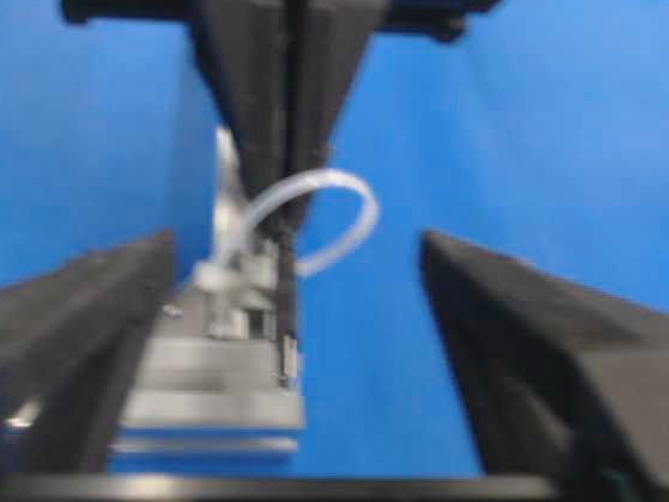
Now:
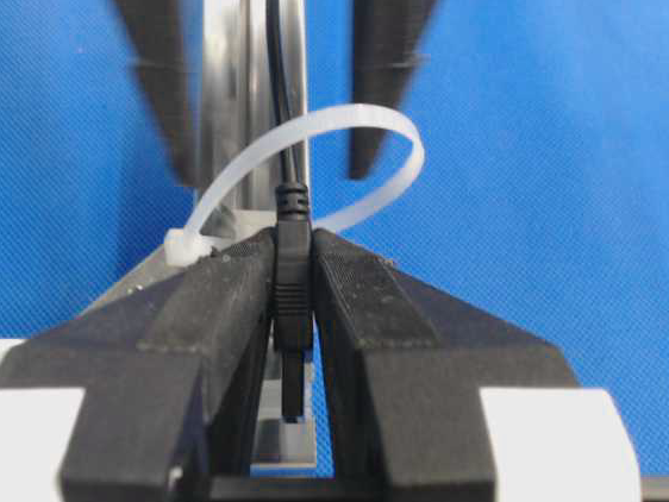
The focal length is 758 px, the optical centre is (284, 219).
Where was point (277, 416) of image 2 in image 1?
[272, 393]
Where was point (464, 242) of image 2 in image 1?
[408, 294]
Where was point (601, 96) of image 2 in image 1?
[511, 196]
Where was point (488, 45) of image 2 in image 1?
[427, 158]
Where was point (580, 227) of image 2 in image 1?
hidden
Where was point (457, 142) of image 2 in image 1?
[403, 225]
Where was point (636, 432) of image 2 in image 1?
hidden
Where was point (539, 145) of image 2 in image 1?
[464, 229]
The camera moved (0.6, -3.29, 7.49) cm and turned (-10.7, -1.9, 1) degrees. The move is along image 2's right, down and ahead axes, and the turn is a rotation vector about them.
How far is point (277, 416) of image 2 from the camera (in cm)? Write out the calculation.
Same point in image 1: (272, 393)
Lens distortion: small
With the camera's turn undone = (272, 393) rotated by (10.7, 1.9, -1) degrees = (299, 248)
Parallax in y = 248 - 416 = -168 px
Pixels from centre = 248 - 219 = 29 px
Depth = (focal length · move down - pixels from centre · move ahead) / parallax = (758 · (-3.29) - 29 · 7.49) / (-168) = (-2493.82 - 217.21) / (-168) = -2711.03 / (-168) = 16.1 cm
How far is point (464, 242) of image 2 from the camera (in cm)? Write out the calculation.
Same point in image 1: (408, 294)
Lens distortion: small
With the camera's turn undone = (408, 294) rotated by (10.7, 1.9, -1) degrees = (434, 150)
Parallax in y = 150 - 242 = -92 px
Pixels from centre = 150 - 219 = -69 px
Depth = (focal length · move down - pixels from centre · move ahead) / parallax = (758 · (-3.29) - (-69) · 7.49) / (-92) = (-2493.82 - (-516.81)) / (-92) = -1977.01 / (-92) = 21.5 cm
